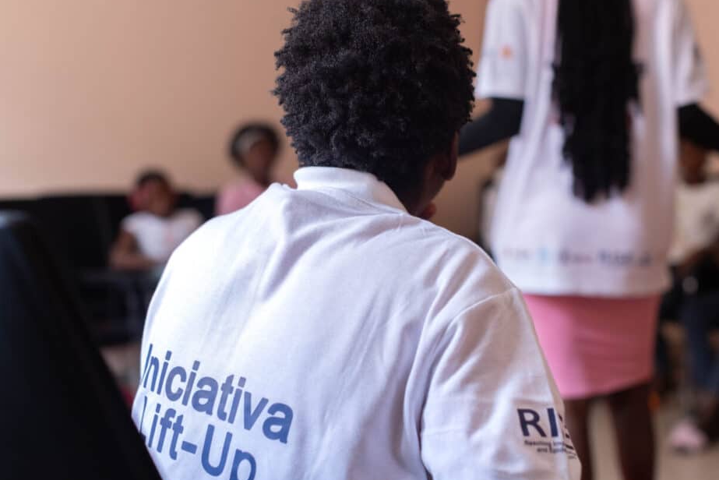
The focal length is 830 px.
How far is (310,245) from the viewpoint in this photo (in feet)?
2.37

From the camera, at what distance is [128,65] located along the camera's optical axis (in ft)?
13.9

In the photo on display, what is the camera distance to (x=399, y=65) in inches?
28.6

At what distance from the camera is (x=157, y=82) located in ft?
13.9

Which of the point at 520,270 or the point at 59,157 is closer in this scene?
the point at 520,270

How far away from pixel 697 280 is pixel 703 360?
40cm

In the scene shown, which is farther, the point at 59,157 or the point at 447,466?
the point at 59,157

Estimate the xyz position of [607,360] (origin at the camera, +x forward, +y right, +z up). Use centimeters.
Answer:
(161, 48, -23)

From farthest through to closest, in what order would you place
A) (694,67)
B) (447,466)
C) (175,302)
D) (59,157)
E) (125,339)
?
(59,157) → (125,339) → (694,67) → (175,302) → (447,466)

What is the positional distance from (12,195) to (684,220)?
3098 millimetres

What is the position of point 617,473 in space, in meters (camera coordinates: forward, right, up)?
(2.54, 0.79, -0.72)

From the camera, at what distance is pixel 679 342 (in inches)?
166

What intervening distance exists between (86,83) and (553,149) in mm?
3302

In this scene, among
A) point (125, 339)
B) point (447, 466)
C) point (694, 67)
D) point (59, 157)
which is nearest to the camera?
point (447, 466)

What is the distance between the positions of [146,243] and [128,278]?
52cm

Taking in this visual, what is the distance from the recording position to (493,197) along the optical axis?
2483mm

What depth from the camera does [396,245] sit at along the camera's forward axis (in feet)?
2.29

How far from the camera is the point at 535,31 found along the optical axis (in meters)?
1.50

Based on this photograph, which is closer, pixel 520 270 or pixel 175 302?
pixel 175 302

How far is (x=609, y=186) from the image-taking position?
1.52 meters

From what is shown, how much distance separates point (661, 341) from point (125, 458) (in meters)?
3.50

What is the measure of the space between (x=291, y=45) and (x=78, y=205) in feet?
11.4

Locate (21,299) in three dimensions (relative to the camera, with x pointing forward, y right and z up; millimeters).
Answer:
(412, -166, -29)
